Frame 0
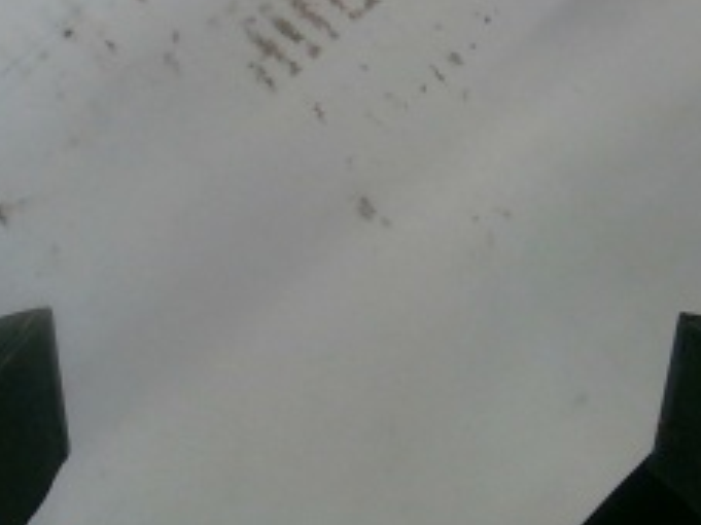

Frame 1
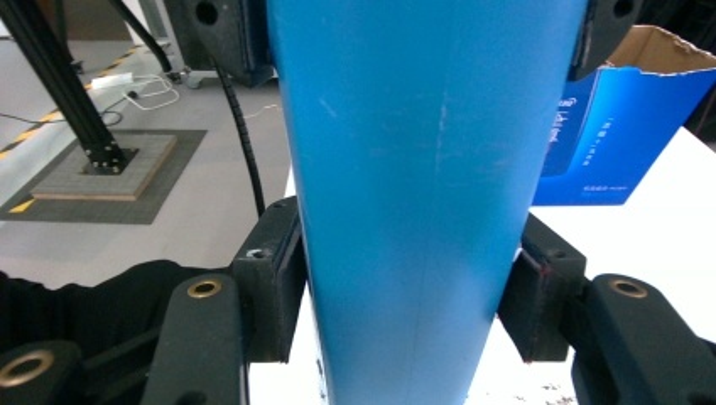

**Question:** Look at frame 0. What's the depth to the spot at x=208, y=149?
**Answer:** 26.6 cm

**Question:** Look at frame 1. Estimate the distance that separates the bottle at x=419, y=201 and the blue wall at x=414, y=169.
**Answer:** 0.6 cm

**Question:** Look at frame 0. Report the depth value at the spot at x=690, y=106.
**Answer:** 31.2 cm

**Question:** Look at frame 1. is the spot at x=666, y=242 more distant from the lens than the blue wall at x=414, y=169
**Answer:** Yes

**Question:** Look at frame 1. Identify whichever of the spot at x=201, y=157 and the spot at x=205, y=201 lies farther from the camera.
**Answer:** The spot at x=201, y=157

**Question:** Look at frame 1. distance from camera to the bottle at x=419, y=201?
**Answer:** 5.7 cm

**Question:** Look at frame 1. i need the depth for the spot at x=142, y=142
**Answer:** 180.2 cm

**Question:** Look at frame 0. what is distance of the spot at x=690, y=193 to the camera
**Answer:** 31.0 cm

